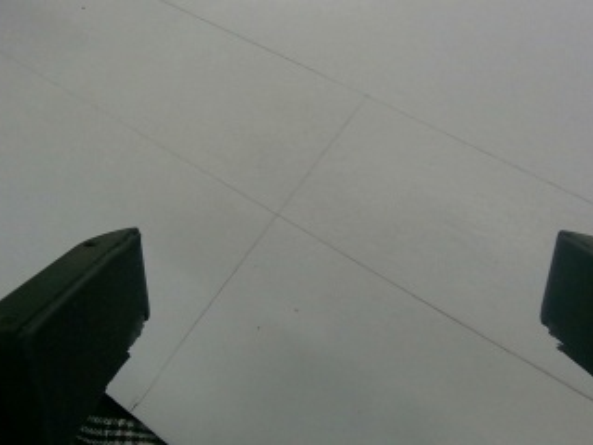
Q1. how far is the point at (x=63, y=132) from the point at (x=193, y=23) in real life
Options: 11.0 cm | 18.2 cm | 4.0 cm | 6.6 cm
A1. 11.0 cm

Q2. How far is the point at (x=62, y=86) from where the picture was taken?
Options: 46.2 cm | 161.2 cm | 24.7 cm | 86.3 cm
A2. 24.7 cm

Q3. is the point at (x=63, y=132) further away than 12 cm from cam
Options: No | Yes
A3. Yes

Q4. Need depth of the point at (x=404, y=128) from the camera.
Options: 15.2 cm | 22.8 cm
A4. 22.8 cm

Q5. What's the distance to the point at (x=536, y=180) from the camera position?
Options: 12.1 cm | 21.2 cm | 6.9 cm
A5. 21.2 cm

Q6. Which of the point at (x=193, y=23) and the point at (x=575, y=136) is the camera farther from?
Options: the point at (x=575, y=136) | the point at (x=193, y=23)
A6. the point at (x=193, y=23)

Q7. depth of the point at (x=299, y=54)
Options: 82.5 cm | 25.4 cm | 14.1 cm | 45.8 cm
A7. 25.4 cm

